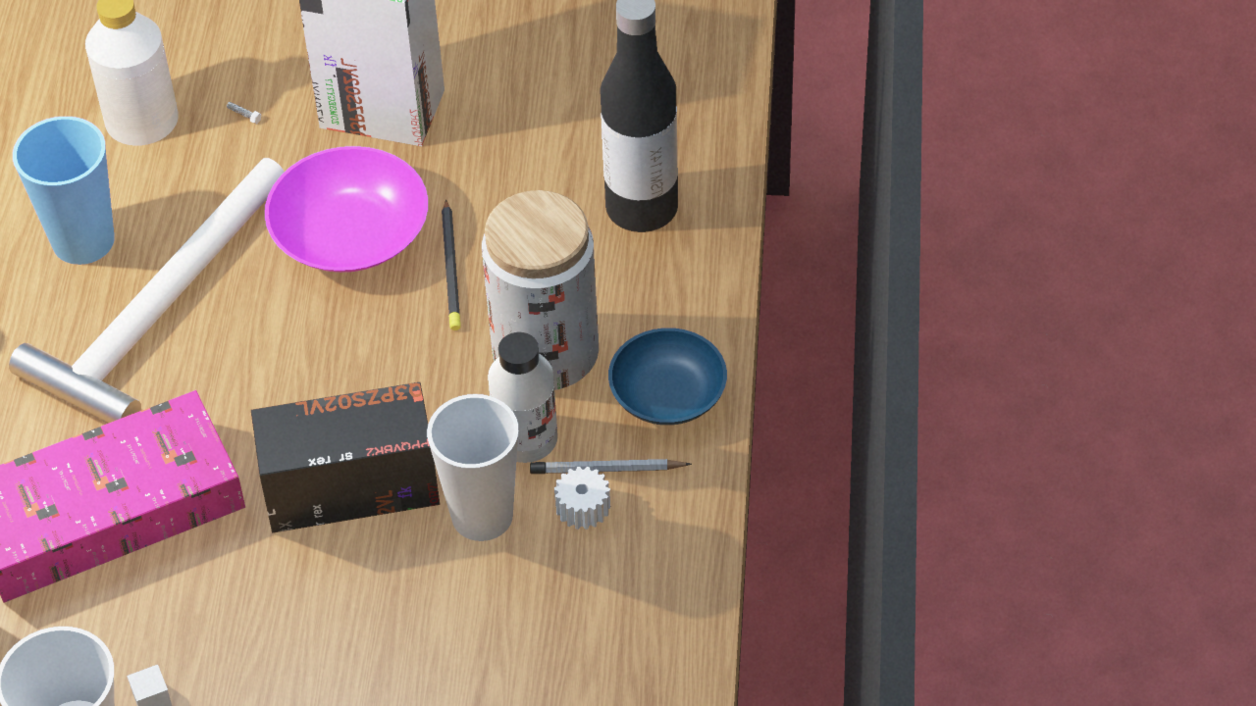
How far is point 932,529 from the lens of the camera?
3.036 metres

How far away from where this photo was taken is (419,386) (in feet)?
7.076

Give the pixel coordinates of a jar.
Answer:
(543, 279)

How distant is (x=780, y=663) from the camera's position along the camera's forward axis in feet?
9.641

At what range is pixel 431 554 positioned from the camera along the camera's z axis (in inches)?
84.88

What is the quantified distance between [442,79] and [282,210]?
191 millimetres

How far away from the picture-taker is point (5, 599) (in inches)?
84.07

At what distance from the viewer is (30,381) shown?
2.251 metres

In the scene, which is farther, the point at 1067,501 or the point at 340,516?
the point at 1067,501

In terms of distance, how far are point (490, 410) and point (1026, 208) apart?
1.331 m

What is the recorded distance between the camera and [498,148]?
7.891 ft

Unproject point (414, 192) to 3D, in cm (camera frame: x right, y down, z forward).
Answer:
(-17.4, -13.1, 234.7)

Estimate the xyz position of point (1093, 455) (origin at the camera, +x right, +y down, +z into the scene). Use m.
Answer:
(0.501, 0.110, 3.089)

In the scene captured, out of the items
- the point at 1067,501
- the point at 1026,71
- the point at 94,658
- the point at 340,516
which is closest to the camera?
the point at 94,658

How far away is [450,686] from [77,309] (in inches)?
18.74

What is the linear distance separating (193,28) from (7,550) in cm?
58.0

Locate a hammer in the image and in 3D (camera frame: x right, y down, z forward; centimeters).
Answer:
(142, 310), at (-38.4, -3.4, 227.6)

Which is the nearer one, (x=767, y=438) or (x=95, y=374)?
(x=95, y=374)

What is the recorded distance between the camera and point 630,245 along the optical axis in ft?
7.666
